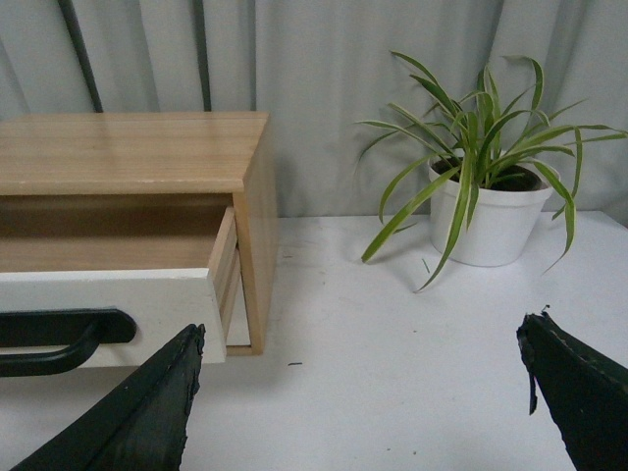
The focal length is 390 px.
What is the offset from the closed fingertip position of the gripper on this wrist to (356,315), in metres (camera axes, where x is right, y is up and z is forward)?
(0.045, -0.072, 0.389)

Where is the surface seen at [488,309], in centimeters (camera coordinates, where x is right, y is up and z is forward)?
(22.2, -8.9, 49.6)

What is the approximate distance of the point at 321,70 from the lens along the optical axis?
568mm

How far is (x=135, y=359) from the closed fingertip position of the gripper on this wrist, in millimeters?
217

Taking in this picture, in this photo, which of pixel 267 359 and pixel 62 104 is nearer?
pixel 267 359

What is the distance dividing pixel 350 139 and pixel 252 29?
213mm

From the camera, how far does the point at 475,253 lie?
560mm

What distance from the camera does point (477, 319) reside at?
18.93 inches

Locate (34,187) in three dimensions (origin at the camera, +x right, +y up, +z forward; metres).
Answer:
(-0.232, 0.043, 0.321)

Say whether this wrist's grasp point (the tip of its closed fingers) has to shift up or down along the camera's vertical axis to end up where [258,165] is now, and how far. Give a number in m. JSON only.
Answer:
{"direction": "up", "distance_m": 0.101}

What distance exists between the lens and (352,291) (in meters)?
0.530

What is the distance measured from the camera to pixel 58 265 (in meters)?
0.358

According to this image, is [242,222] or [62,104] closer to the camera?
[242,222]

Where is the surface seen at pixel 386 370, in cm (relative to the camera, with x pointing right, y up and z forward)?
(7.6, -13.9, 41.5)

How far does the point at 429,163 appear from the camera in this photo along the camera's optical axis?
0.576 m

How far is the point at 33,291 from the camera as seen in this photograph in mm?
233

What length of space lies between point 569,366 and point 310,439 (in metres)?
0.313

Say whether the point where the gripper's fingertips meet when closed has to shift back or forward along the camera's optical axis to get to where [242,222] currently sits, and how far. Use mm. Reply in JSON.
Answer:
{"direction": "forward", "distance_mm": 241}

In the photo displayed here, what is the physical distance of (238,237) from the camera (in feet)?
1.143

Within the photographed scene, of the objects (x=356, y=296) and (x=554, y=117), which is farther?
(x=554, y=117)

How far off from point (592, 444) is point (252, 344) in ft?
1.222

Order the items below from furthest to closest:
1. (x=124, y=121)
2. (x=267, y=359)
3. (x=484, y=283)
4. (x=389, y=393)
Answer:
1. (x=484, y=283)
2. (x=124, y=121)
3. (x=267, y=359)
4. (x=389, y=393)

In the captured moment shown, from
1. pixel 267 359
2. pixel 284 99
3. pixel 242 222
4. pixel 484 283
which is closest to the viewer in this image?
pixel 242 222

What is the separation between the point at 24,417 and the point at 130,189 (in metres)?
0.248

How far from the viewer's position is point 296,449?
13.43 inches

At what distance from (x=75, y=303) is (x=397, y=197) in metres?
0.549

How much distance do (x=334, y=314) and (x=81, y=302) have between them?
309 mm
